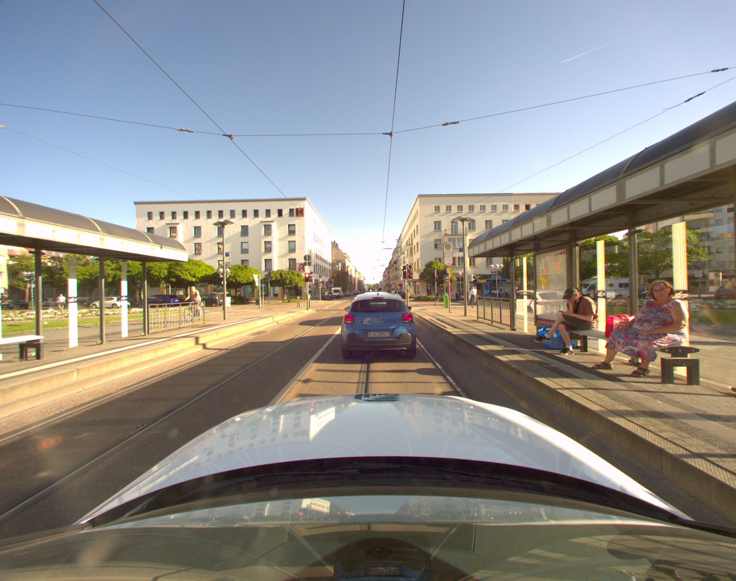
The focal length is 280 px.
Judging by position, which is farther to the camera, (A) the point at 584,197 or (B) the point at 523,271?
(B) the point at 523,271

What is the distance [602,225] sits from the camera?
14.8 feet

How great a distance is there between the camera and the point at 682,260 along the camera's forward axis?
3795 millimetres

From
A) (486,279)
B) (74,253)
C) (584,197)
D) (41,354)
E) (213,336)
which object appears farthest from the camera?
(486,279)

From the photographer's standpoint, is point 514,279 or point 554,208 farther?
point 514,279

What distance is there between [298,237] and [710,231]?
265 ft

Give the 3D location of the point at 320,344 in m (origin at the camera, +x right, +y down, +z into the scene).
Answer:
(-1.48, 1.55, 7.73)

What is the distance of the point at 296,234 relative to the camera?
4845cm

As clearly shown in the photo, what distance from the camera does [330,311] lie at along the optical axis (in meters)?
21.4

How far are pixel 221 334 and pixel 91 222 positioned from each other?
4.34m

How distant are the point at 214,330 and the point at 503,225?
891 centimetres

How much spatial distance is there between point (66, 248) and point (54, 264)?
247 feet

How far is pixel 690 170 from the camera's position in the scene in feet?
8.20

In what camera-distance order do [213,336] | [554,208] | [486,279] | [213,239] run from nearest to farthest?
1. [554,208]
2. [213,336]
3. [486,279]
4. [213,239]

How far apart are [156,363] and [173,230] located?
57.5m

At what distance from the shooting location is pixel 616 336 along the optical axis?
400cm

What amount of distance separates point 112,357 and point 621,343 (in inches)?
342

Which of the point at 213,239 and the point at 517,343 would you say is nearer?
the point at 517,343

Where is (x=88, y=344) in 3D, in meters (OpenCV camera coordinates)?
(-7.40, 1.44, 7.16)

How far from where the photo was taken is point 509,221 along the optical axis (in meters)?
6.13

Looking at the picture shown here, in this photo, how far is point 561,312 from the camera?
16.7ft

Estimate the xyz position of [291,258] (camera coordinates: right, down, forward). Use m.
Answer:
(-14.43, -5.29, 48.45)

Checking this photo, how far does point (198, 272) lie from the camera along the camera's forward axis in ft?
123
